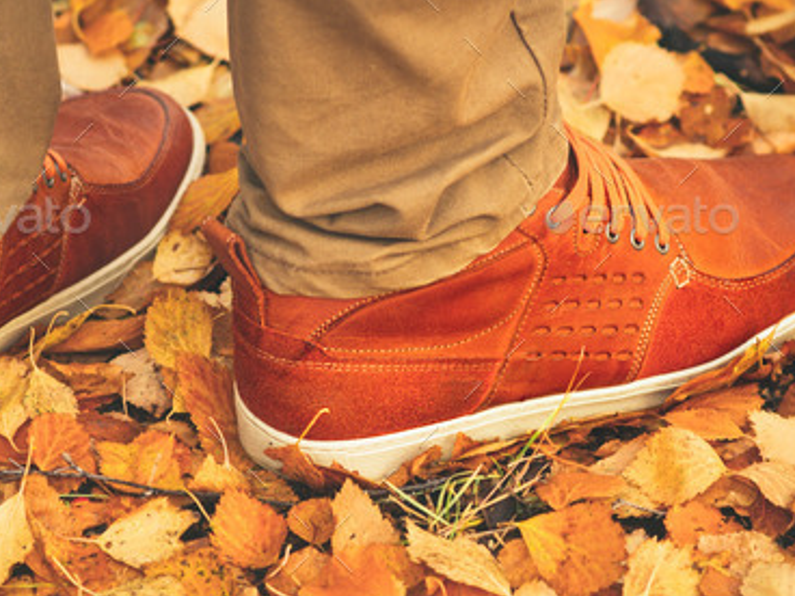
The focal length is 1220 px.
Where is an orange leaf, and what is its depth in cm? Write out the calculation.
Pixel: (577, 549)
Opposite edges: (519, 527), (623, 564)
Apparent size = √((623 - 519)² + (564 - 527)²) = 110 px
Actual size ≈ 4.5 cm
Depth = focal length · actual size / apparent size = 1220 · 4.5 / 110 = 49.9 cm
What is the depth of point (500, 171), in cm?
47.9
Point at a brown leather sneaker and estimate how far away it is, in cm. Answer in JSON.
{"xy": [556, 307], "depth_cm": 52.7}
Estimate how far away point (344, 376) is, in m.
0.513
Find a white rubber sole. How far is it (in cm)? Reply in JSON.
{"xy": [547, 407], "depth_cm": 55.6}
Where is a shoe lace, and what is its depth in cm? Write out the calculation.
Pixel: (610, 197)
Opposite edges: (564, 126), (664, 251)
Apparent size = √((664 - 564)² + (251 - 126)²) = 160 px
Actual size ≈ 6.9 cm
Depth = focal length · actual size / apparent size = 1220 · 6.9 / 160 = 52.6 cm
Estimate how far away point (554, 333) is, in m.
0.535
